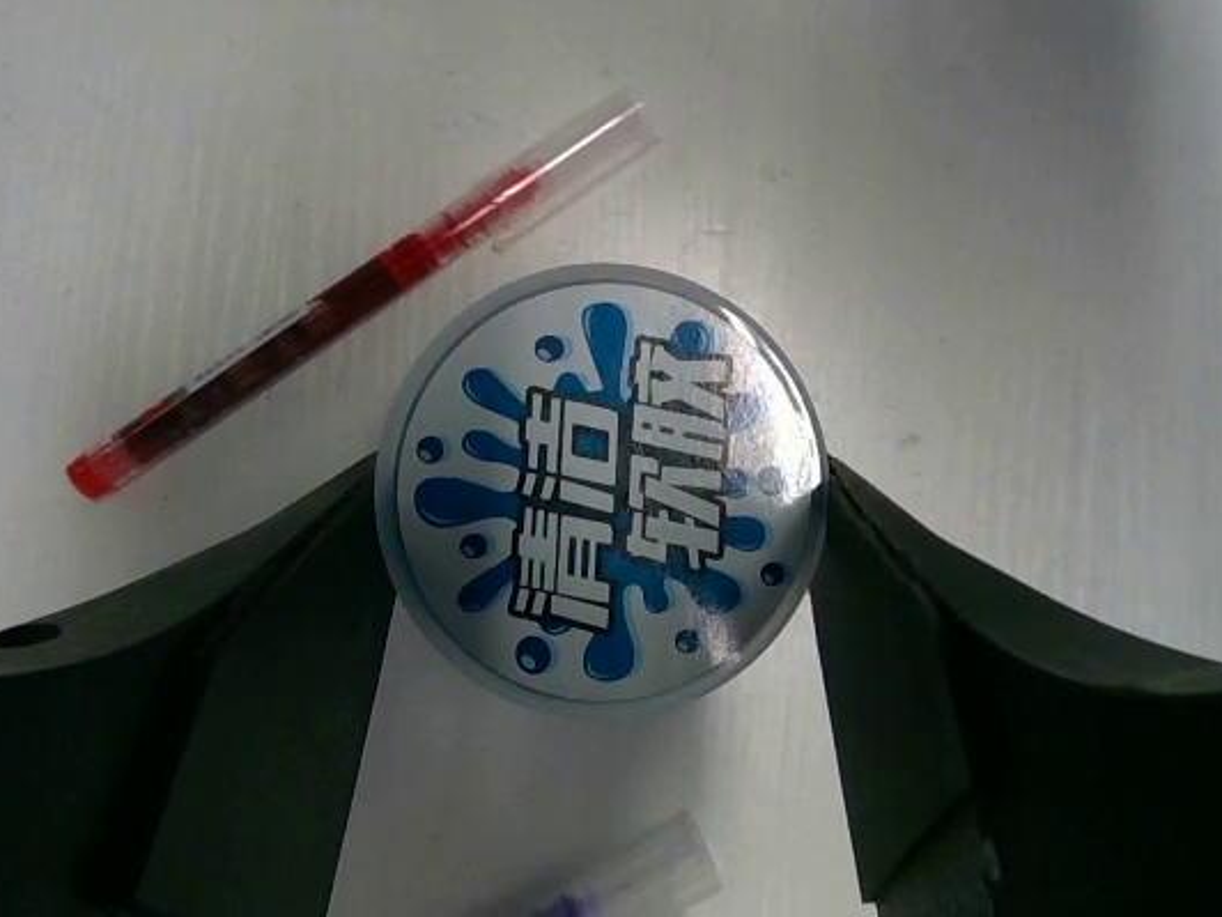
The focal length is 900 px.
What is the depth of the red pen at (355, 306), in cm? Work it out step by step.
True size ≈ 14.4 cm
Edge pixels: (82, 493), (643, 112)
Apparent size = sqrt((643 - 82)^2 + (493 - 112)^2) = 678 px
Depth = focal length * true size / apparent size = 900 * 14.4 / 678 = 19.1 cm
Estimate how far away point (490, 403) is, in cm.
12.7
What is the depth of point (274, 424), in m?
0.192
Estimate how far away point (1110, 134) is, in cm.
22.2
